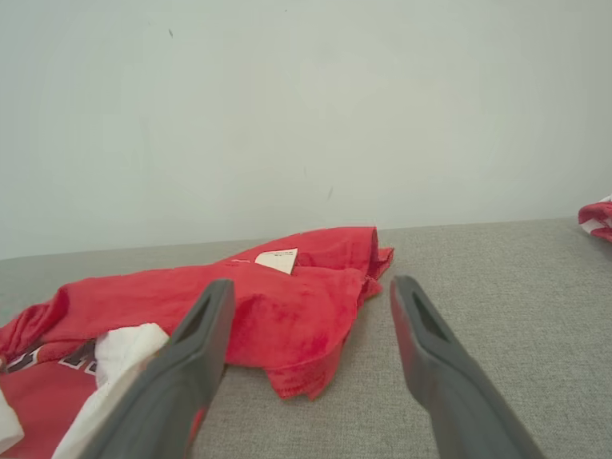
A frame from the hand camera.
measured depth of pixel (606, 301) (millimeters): 252
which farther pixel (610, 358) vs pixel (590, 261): pixel (590, 261)
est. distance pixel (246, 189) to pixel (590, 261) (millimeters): 469
